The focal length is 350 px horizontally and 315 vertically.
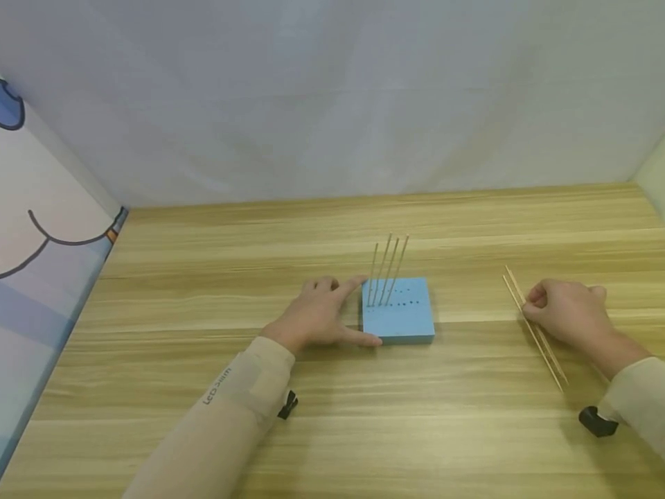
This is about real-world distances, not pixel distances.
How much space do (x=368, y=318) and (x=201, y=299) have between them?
28.8cm

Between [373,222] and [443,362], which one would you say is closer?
[443,362]

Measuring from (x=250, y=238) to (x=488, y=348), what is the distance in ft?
1.46

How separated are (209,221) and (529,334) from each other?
0.59 meters

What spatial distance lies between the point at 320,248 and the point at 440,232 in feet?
0.71

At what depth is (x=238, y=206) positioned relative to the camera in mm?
715

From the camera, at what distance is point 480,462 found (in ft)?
1.36

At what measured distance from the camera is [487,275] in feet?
1.86

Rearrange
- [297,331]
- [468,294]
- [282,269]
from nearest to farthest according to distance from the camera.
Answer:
1. [297,331]
2. [468,294]
3. [282,269]

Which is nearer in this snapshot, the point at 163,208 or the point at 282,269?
the point at 282,269

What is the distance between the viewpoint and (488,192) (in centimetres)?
65.7

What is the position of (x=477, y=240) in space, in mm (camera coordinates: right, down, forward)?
(253, -17, 604)

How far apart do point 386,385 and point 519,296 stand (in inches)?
10.13

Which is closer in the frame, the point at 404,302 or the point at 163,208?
the point at 404,302

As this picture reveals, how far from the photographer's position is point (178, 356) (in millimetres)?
553

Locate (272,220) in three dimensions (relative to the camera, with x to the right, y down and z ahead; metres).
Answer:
(-0.116, -0.062, 0.683)

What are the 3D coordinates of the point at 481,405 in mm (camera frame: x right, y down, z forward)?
(194, 225, 451)

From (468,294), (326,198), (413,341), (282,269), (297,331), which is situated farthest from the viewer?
(326,198)

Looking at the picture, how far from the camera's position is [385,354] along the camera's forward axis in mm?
515

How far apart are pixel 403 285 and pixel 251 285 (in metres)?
0.26

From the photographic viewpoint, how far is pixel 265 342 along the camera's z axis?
0.41 meters

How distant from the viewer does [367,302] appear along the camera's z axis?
521 mm

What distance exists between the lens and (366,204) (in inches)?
27.06
